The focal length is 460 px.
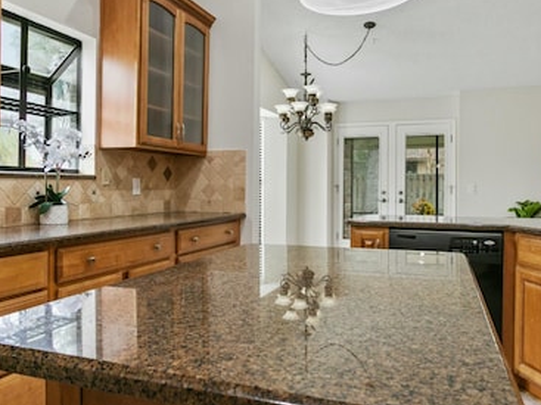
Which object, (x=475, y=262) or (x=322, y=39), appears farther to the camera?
(x=322, y=39)

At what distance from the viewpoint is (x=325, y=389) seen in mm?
485

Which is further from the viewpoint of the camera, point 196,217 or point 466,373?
point 196,217

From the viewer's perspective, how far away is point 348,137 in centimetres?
680

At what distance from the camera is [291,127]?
4.60 metres

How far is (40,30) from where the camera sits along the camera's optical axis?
269cm

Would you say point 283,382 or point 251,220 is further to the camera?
point 251,220

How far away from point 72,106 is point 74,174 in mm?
468

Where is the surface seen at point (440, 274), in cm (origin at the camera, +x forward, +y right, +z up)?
(115, 42, -18)

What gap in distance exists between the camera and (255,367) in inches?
21.5

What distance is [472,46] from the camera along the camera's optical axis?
16.0 ft

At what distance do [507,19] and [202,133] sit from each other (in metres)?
3.17

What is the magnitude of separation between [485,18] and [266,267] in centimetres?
430

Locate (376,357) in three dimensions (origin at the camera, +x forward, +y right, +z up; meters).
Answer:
(0.58, 0.13, -0.19)

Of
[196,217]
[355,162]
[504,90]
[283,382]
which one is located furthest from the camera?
[355,162]

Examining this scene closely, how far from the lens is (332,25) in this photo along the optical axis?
4799mm

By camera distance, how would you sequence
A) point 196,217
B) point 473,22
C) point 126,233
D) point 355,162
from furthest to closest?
point 355,162
point 473,22
point 196,217
point 126,233

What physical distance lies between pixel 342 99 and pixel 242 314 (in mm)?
6211

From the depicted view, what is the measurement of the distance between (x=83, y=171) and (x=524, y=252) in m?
2.68

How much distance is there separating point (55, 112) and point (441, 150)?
5095 millimetres

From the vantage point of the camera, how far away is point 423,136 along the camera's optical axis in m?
6.40

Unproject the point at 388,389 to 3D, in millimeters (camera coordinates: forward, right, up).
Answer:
(487, 123, -195)

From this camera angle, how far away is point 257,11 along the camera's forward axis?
3641mm
